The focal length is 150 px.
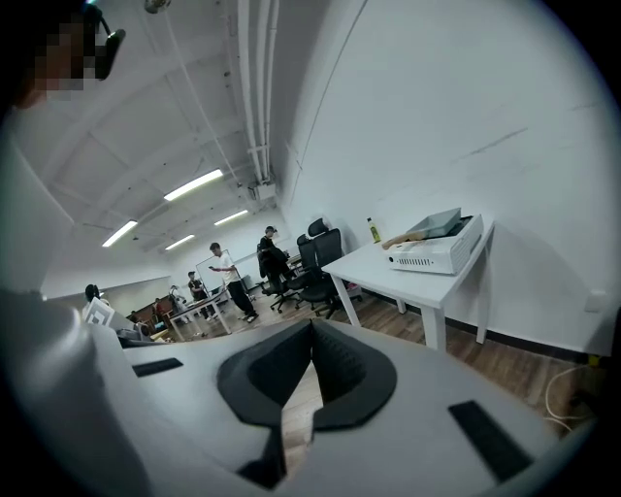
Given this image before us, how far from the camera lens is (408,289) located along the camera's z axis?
370 millimetres

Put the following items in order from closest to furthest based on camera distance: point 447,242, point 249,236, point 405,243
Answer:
point 447,242 < point 405,243 < point 249,236

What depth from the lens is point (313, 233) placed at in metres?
2.053

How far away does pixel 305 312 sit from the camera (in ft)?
7.707

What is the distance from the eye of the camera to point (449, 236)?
364 millimetres

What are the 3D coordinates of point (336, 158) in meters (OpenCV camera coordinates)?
(0.235, -0.953, 1.375)

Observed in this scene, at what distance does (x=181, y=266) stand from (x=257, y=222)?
3682 mm

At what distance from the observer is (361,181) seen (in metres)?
1.206

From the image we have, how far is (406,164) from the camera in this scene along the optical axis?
0.743 m

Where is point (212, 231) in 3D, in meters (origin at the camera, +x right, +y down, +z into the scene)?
(-4.096, -0.732, 5.173)

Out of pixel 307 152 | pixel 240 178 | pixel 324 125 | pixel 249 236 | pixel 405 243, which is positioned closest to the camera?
pixel 405 243

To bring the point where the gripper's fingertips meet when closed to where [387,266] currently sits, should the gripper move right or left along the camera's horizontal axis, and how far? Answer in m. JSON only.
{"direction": "right", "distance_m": 0.336}

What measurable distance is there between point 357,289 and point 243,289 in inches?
97.43

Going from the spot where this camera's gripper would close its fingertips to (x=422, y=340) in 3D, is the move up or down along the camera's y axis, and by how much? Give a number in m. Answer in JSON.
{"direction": "down", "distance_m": 0.656}

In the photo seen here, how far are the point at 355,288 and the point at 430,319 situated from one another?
173.2cm

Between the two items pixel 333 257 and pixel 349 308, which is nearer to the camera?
pixel 349 308

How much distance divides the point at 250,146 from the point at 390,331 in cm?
327.0

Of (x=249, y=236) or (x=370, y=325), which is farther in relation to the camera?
(x=249, y=236)

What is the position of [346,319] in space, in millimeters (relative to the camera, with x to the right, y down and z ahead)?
(402, 852, 1650)

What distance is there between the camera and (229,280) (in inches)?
112.64

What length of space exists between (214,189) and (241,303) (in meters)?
3.678

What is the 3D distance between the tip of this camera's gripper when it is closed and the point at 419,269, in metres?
0.453

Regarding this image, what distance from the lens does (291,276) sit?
2.933m

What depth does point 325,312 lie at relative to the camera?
2.022 m

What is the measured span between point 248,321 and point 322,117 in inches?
144.37

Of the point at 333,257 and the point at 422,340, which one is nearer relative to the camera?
the point at 422,340

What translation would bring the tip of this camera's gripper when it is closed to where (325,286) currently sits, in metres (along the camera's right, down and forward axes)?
(0.143, 0.376, 1.540)
